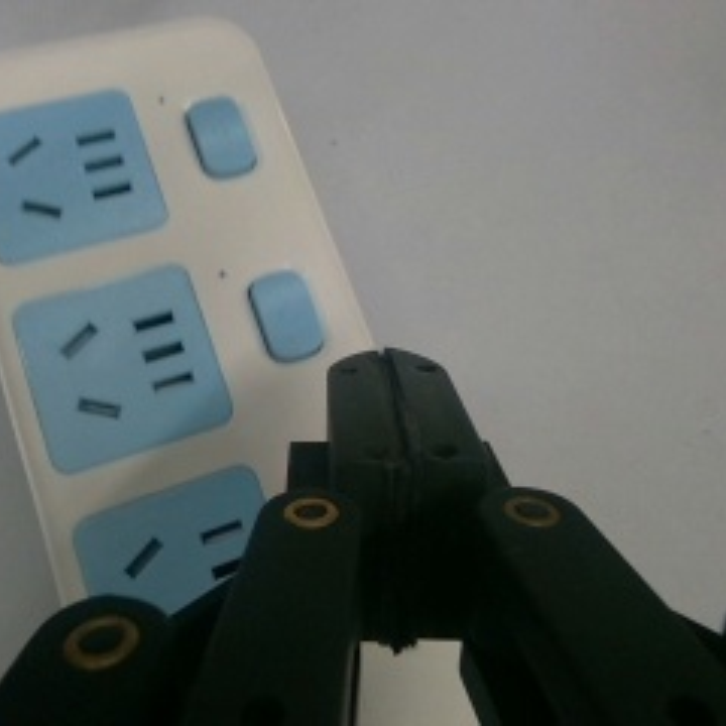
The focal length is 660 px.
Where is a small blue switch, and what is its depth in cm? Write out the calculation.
Position in the image: (216, 122)
Edge pixels: (198, 146), (246, 128)
Span in the image = √((246 - 198)² + (146 - 128)²) = 51 px
Physical span ≈ 1.1 cm
Depth = focal length · physical span / span in the image = 660 · 1.1 / 51 = 14.2 cm
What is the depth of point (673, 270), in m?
0.186
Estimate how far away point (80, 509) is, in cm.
11.9
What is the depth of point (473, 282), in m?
0.175
